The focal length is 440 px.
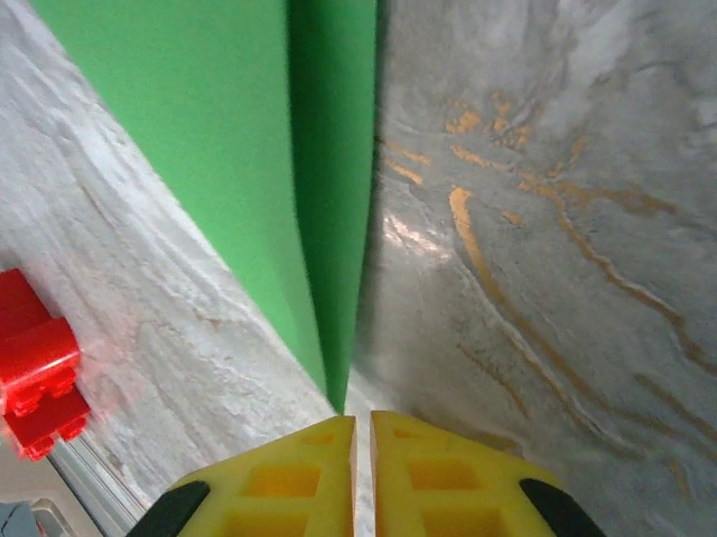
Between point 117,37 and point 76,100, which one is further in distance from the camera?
point 76,100

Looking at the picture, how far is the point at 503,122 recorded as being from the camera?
64 millimetres

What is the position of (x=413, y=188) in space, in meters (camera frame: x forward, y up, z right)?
(0.076, 0.014, 0.009)

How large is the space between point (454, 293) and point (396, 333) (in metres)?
0.017

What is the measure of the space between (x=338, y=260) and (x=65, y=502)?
365mm

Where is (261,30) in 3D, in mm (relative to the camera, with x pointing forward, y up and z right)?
(77, 42, -17)

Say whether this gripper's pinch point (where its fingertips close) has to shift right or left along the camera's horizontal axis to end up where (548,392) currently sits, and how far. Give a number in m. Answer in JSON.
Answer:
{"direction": "right", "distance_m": 0.032}

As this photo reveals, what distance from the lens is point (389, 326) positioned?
9.1cm

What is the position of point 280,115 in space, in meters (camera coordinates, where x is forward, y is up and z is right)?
(0.081, 0.029, -0.015)

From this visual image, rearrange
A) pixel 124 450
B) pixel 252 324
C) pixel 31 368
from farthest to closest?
pixel 124 450 > pixel 31 368 > pixel 252 324

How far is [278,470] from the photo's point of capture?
7.1 centimetres

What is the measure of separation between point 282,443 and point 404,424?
0.076ft

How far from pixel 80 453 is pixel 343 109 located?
314 millimetres

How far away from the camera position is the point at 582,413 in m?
0.073

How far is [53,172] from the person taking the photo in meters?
0.155

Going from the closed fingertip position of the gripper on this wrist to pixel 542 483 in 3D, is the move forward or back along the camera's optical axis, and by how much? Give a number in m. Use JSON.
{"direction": "back", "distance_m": 0.032}

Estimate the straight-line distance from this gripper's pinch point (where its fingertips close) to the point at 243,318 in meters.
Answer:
0.048

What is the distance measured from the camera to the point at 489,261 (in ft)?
0.240

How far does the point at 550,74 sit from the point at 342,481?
0.064 m

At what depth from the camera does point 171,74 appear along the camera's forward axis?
0.318 ft

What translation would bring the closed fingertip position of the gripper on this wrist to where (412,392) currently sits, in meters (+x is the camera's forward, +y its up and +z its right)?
(0.001, 0.009, 0.010)

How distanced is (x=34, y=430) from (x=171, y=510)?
0.214 m

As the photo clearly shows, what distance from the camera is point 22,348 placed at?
0.191 m

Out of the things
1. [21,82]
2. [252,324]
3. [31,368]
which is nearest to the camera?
[252,324]

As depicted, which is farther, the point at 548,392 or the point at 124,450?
the point at 124,450

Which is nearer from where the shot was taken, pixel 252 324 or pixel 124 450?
pixel 252 324

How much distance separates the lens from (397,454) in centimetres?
7.2
